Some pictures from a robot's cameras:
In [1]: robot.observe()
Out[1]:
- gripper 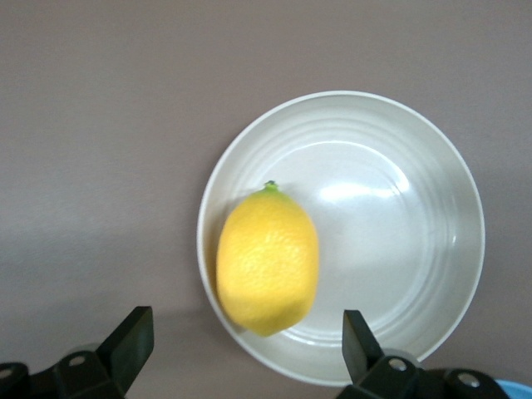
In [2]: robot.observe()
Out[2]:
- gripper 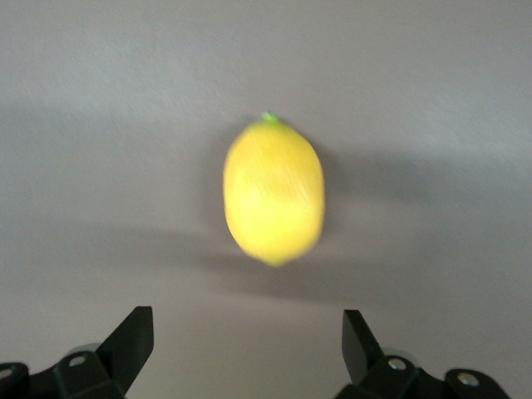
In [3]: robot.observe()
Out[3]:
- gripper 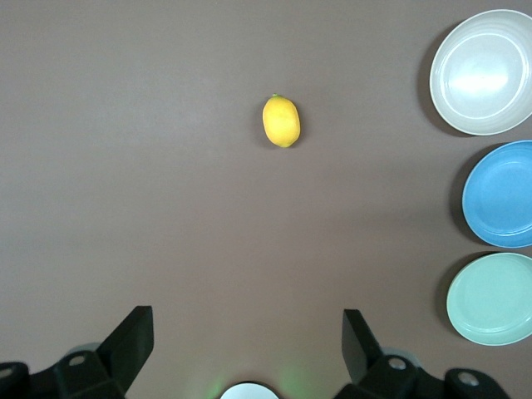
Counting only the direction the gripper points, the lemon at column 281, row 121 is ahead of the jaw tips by 0.385 meters.
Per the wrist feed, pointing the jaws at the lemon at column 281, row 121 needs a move up.
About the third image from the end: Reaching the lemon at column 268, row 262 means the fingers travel 0.010 meters to the right, 0.029 meters up and 0.012 meters forward.
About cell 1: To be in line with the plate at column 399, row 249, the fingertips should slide 0.107 meters to the right.
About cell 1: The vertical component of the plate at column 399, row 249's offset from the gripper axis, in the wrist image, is 0.021 meters up.
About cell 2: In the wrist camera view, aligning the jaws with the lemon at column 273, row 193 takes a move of 0.013 meters to the right and 0.067 meters up.
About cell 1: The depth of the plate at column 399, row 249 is 0.237 meters.
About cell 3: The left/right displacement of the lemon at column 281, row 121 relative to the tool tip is 0.031 meters to the right.
